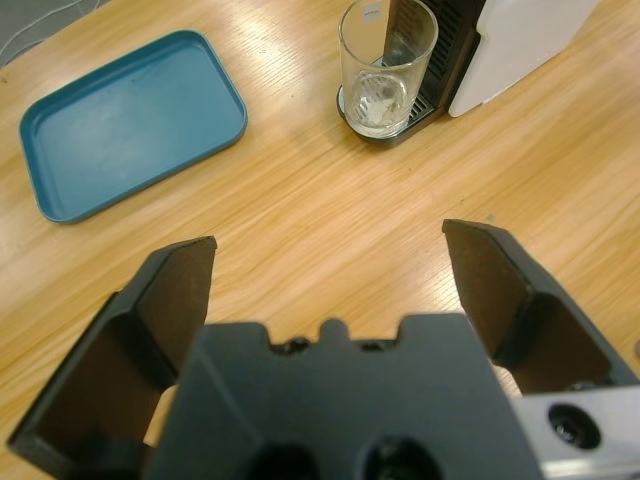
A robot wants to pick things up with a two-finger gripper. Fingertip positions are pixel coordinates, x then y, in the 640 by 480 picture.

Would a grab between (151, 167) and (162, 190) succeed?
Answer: Yes

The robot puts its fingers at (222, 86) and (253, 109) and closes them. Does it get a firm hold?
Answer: No

